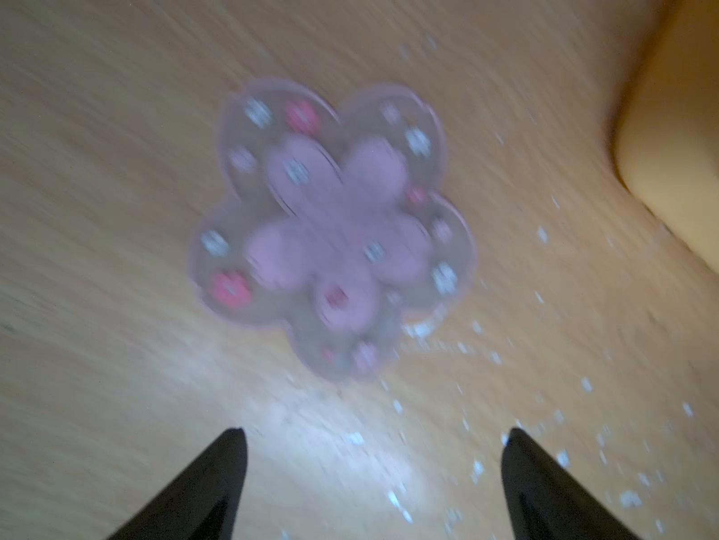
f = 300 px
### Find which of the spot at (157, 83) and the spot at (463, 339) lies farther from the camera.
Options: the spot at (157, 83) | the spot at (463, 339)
the spot at (463, 339)

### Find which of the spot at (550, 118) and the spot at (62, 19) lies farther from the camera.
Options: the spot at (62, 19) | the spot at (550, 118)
the spot at (550, 118)

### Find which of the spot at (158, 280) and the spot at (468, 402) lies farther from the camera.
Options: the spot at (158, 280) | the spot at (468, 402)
the spot at (468, 402)

